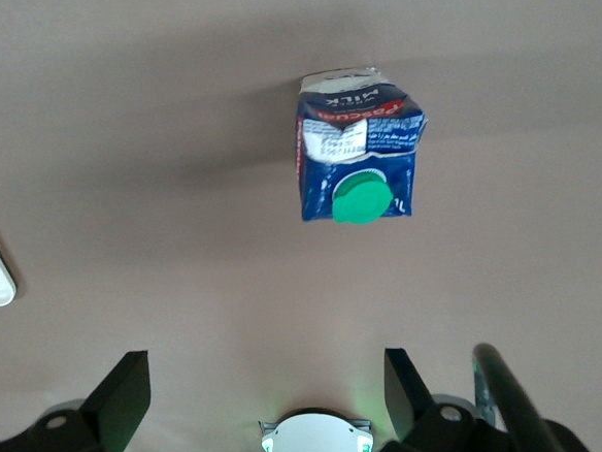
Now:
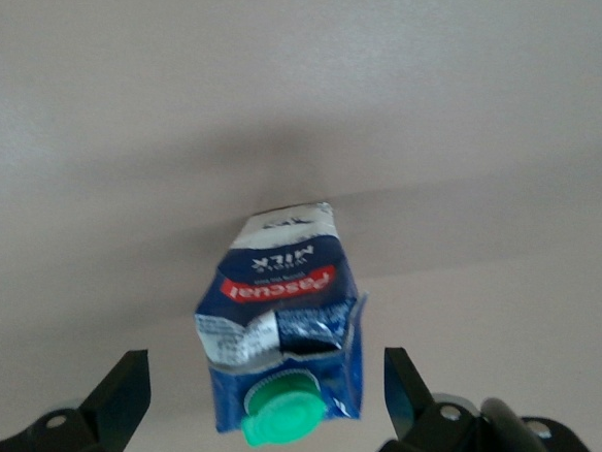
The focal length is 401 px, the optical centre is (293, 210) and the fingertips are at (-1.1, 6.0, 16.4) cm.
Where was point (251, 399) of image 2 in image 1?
[340, 186]
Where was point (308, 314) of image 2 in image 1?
[392, 121]
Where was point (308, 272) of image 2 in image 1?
[379, 105]
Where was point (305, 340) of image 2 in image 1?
[385, 143]
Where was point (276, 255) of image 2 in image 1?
[345, 96]
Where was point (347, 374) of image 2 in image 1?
[410, 176]
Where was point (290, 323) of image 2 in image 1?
[376, 128]
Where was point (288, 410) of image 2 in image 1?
[366, 196]
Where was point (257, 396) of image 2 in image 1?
[345, 183]
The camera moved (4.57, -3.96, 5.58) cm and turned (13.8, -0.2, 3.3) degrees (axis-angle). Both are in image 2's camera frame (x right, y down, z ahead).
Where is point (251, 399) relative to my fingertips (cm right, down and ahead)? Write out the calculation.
In image 1: (340, 186)
Lens distortion: small
Without the rotation = (340, 186) rotated by (-13.8, 0.2, -3.3) degrees = (343, 281)
Parallax in y = 281 - 399 = -118 px
Pixels from centre = 281 - 210 = 71 px
Depth = (focal length * move down - pixels from centre * move ahead) / parallax = (401 * (-3.96) - 71 * 5.58) / (-118) = (-1587.96 - 396.18) / (-118) = -1984.14 / (-118) = 16.8 cm
Right of the camera = (x - centre x) * depth / focal length = (251 - 293) * 16.8 / 401 = -1.8 cm
Down from the camera = (y - centre y) * depth / focal length = (399 - 210) * 16.8 / 401 = 7.9 cm
Offset = (right, down, depth) - fingertips = (-1.8, 7.9, 16.8) - (-1.1, 6.0, 16.4) = (-0.7, 1.9, 0.4) cm
Between the fingers? no
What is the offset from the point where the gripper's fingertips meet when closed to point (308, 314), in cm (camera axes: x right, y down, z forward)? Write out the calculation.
In image 1: (392, 121)
Lens distortion: small
Without the rotation = (392, 121) rotated by (-13.8, 0.2, -3.3) degrees = (389, 214)
Parallax in y = 214 - 314 = -100 px
Pixels from centre = 214 - 210 = 4 px
Depth = (focal length * move down - pixels from centre * move ahead) / parallax = (401 * (-3.96) - 4 * 5.58) / (-100) = (-1587.96 - 22.32) / (-100) = -1610.28 / (-100) = 16.1 cm
Right of the camera = (x - centre x) * depth / focal length = (308 - 293) * 16.1 / 401 = 0.6 cm
Down from the camera = (y - centre y) * depth / focal length = (314 - 210) * 16.1 / 401 = 4.2 cm
Offset = (right, down, depth) - fingertips = (0.6, 4.2, 16.1) - (-1.1, 6.0, 16.4) = (1.7, -1.8, -0.3) cm
Between the fingers? maybe
